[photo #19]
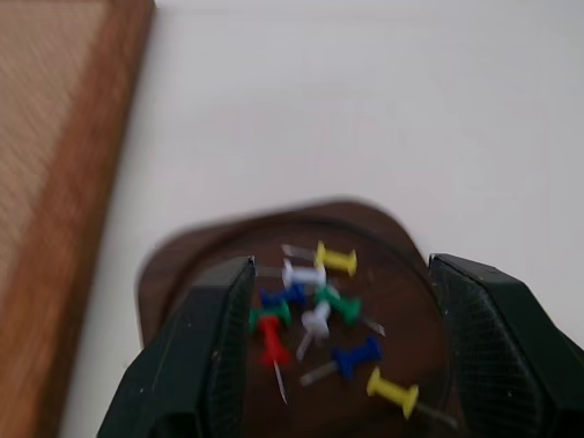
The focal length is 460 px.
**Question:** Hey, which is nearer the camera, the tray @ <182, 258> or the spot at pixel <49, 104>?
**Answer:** I'd say the tray @ <182, 258>.

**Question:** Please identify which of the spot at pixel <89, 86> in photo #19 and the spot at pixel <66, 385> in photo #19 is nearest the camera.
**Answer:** That's the spot at pixel <66, 385> in photo #19.

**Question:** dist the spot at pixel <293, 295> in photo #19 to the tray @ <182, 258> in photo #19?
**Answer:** Looks like 36mm.

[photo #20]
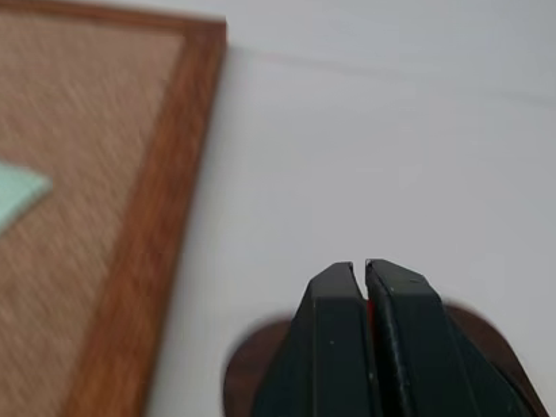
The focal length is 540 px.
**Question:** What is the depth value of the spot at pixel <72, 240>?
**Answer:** The spot at pixel <72, 240> sits about 167mm away.

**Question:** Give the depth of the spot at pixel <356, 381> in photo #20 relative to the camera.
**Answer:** 63mm or so.

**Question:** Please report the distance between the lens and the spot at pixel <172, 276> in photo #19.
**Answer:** The camera is 136mm from the spot at pixel <172, 276> in photo #19.

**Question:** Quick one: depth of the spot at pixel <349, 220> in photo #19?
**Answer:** Approximately 158mm.

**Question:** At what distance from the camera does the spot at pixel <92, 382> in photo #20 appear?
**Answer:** It's 132mm away.

